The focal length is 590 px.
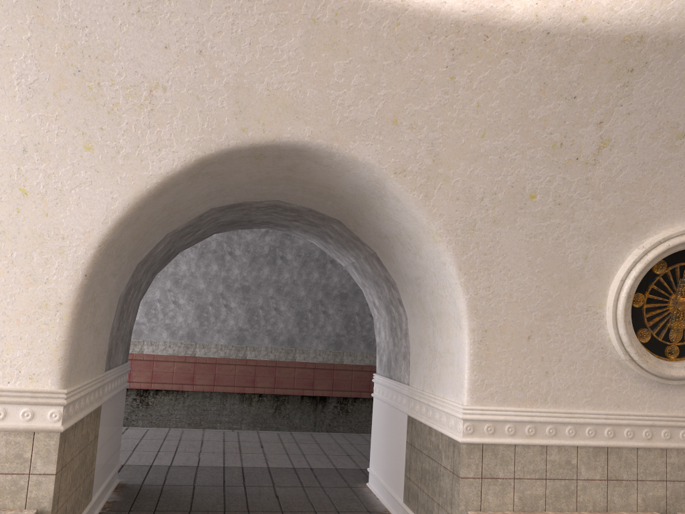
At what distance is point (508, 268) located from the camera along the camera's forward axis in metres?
4.23

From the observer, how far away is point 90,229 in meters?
3.70

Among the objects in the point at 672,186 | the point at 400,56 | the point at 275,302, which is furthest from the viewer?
the point at 275,302

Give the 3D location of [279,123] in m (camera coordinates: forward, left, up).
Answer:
(3.61, 0.38, 0.81)

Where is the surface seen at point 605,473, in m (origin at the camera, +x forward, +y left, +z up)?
(4.42, -1.95, -1.61)

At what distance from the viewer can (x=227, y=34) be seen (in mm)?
3258

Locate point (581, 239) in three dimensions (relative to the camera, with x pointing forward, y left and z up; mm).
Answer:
(4256, -1716, 122)

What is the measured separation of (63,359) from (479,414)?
2853mm

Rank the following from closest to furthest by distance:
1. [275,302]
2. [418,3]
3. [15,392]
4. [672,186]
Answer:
[418,3] → [15,392] → [672,186] → [275,302]

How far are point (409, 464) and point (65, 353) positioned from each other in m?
3.08

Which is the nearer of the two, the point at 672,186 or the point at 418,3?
the point at 418,3

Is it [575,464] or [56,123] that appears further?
[575,464]

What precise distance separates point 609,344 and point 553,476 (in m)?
1.07

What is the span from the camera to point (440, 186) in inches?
155

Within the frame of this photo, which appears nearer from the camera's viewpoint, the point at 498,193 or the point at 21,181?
the point at 21,181

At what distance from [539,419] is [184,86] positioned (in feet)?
10.9

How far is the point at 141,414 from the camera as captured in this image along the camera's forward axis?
38.0 ft

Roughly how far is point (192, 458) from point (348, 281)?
5.54 m

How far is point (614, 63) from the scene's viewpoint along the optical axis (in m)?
3.57

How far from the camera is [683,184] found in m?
4.17

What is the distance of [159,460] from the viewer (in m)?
7.18

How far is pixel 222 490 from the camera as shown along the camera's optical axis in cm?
608

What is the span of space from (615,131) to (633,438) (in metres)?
2.31
